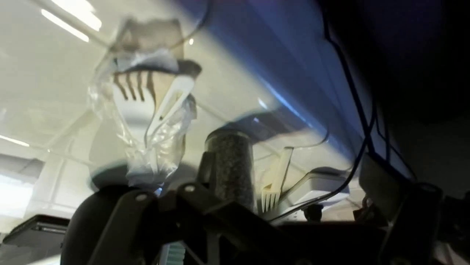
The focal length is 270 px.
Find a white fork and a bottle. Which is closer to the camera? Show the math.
White fork: pixel (136, 113), depth ≈ 18.7 cm
Bottle: pixel (235, 162), depth ≈ 20.8 cm
Comparison: 18.7 < 20.8
Closer to the camera: white fork
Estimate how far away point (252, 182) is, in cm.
20.9
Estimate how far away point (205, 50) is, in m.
0.154
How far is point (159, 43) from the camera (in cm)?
14.6
